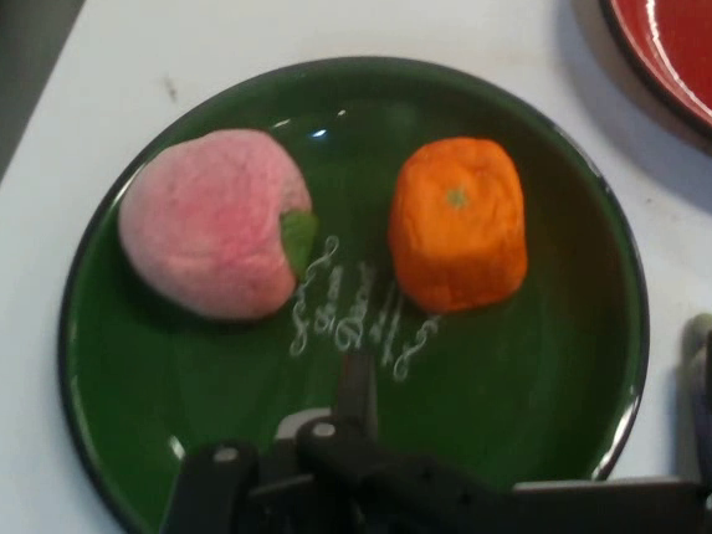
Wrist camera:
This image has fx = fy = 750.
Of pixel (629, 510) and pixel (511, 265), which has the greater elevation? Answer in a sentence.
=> Of pixel (629, 510) and pixel (511, 265), pixel (629, 510) is higher.
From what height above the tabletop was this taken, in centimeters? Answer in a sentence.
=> The lens's height over the tabletop is 30.0 cm.
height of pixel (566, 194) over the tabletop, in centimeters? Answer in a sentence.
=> Relative to the tabletop, the height of pixel (566, 194) is 2.3 cm.
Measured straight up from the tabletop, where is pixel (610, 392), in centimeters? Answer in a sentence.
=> Measured up from the tabletop, pixel (610, 392) is at 2.1 cm.
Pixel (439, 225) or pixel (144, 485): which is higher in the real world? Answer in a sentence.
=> Of pixel (439, 225) and pixel (144, 485), pixel (439, 225) is higher.
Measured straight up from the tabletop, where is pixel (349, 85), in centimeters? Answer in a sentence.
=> Pixel (349, 85) is 2.4 cm above the tabletop.
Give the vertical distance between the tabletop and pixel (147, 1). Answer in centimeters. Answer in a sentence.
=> Measured up from the tabletop, pixel (147, 1) is at 0.0 cm.
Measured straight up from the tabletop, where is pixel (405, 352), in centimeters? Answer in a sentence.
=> Pixel (405, 352) is 0.0 cm above the tabletop.
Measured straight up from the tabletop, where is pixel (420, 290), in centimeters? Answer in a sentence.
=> Measured up from the tabletop, pixel (420, 290) is at 1.9 cm.
